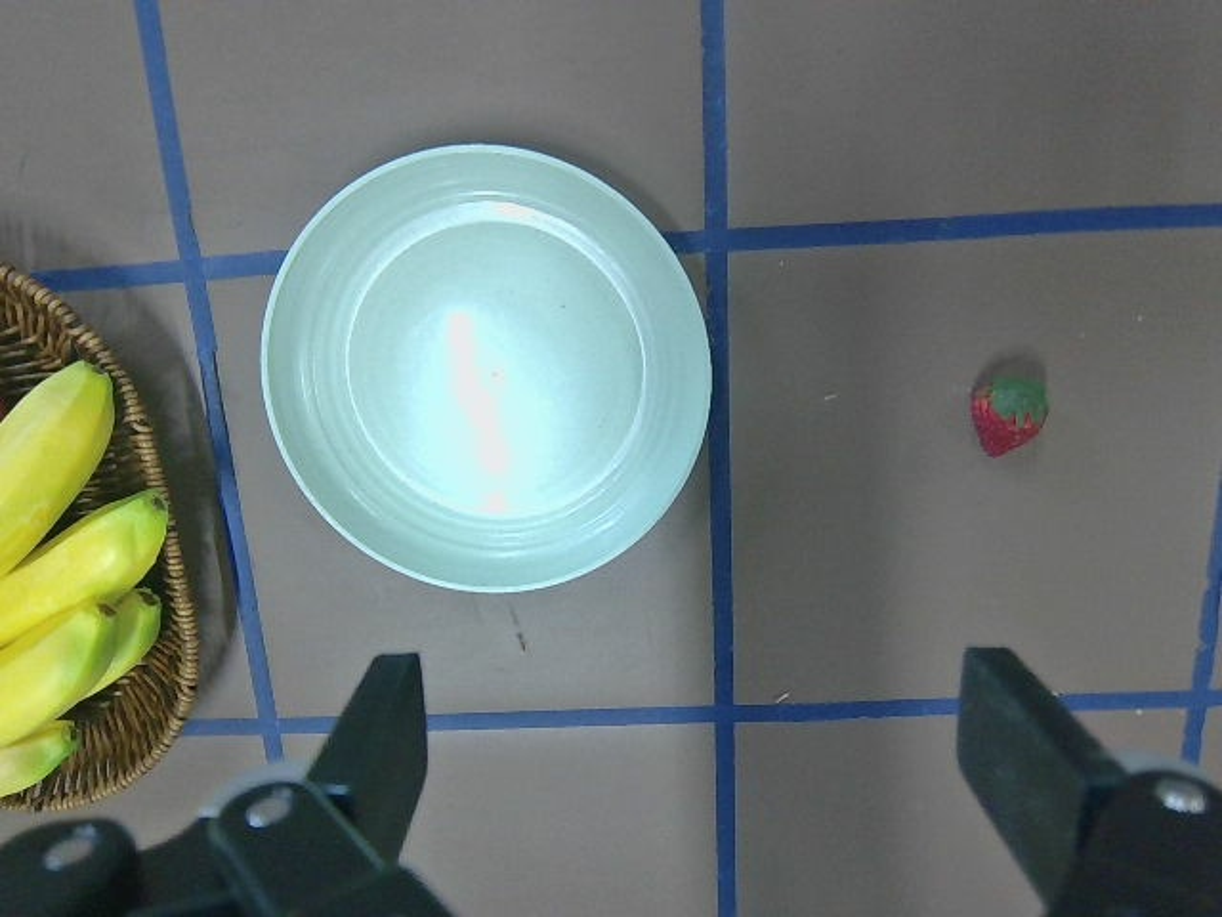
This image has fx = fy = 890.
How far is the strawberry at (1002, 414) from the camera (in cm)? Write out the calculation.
Actual size ≈ 3.1 cm
Edges: (974, 424), (1045, 401)
Size in pixels = √((1045 - 974)² + (424 - 401)²) = 75 px
Distance from the camera = focal length · actual size / size in pixels = 890 · 3.1 / 75 = 36.8 cm
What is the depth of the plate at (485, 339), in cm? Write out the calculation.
Actual size ≈ 19.4 cm
Edges: (262, 368), (709, 368)
Size in pixels = 709 - 262 = 447 px
Distance from the camera = focal length · actual size / size in pixels = 890 · 19.4 / 447 = 38.6 cm
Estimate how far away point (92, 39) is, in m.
0.38
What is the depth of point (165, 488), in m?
0.39
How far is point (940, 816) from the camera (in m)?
0.47
